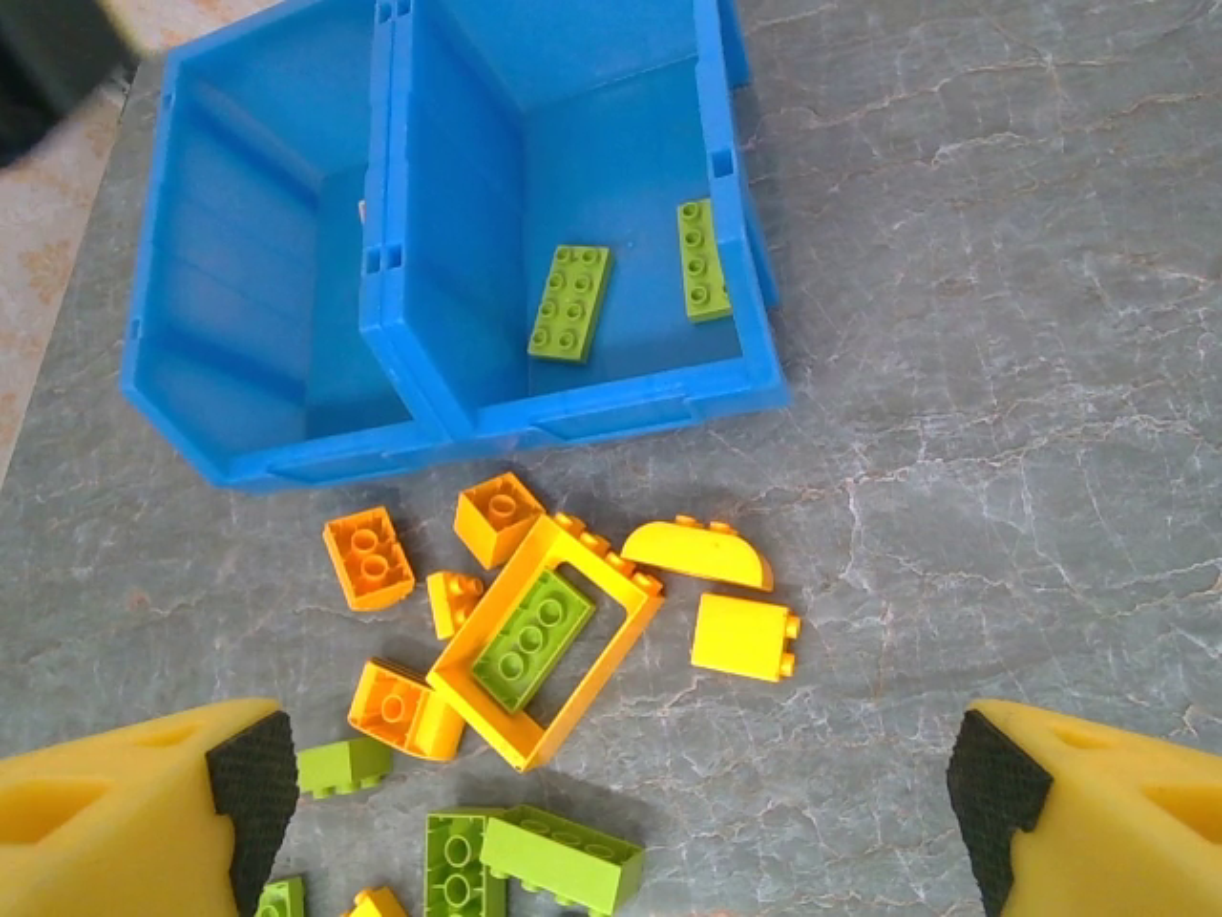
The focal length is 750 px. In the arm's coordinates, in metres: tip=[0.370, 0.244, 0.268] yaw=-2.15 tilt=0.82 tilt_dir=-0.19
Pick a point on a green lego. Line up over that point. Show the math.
Green lego: pixel (587, 868)
Spot straight below the gripper: (837, 691)
Offset right in the picture ≈ -0.100 m
Offset up in the picture ≈ -0.069 m
Picture right, in the arm's axes = (cos(yaw), sin(yaw)) = (cos(-2.15), sin(-2.15)) = (-0.547, -0.837)
Picture up, in the arm's axes = (-sin(yaw), cos(yaw)) = (0.837, -0.547)
Move = offset right × picture right + offset up × picture up = -0.100 × (-0.547, -0.837) + (-0.069) × (0.837, -0.547) = (-0.003, 0.121) m
New position = tip + move = (0.370, 0.244) + (-0.003, 0.121) = (0.367, 0.365) m
Distance to move = √((-0.003)² + 0.121²) = 0.121 m
Lined up before the move (within 0.02 m)? 0.121 ≥ 0.02, so no
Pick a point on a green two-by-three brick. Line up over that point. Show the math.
Green two-by-three brick: pixel (461, 887)
Spot straight below the gripper: (837, 691)
Offset right in the picture ≈ -0.171 m
Offset up in the picture ≈ -0.087 m
Picture right, in the arm's axes = (cos(yaw), sin(yaw)) = (cos(-2.15), sin(-2.15)) = (-0.547, -0.837)
Picture up, in the arm's axes = (-sin(yaw), cos(yaw)) = (0.837, -0.547)
Move = offset right × picture right + offset up × picture up = -0.171 × (-0.547, -0.837) + (-0.087) × (0.837, -0.547) = (0.021, 0.191) m
New position = tip + move = (0.370, 0.244) + (0.021, 0.191) = (0.391, 0.435) m
Distance to move = √(0.021² + 0.191²) = 0.192 m
Lined up before the move (within 0.02 m)? 0.192 ≥ 0.02, so no
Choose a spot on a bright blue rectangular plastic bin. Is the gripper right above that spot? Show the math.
Bright blue rectangular plastic bin: pixel (554, 123)
Spot straight below the gripper: (837, 691)
Offset right in the picture ≈ -0.136 m
Offset up in the picture ≈ 0.321 m
Picture right, in the arm's axes = (cos(yaw), sin(yaw)) = (cos(-2.15), sin(-2.15)) = (-0.547, -0.837)
Picture up, in the arm's axes = (-sin(yaw), cos(yaw)) = (0.837, -0.547)
Move = offset right × picture right + offset up × picture up = -0.136 × (-0.547, -0.837) + 0.321 × (0.837, -0.547) = (0.343, -0.062) m
New position = tip + move = (0.370, 0.244) + (0.343, -0.062) = (0.713, 0.182) m
Distance to move = √(0.343² + (-0.062)²) = 0.349 m
Lined up (within 0.02 m)? 0.349 ≥ 0.02, so no
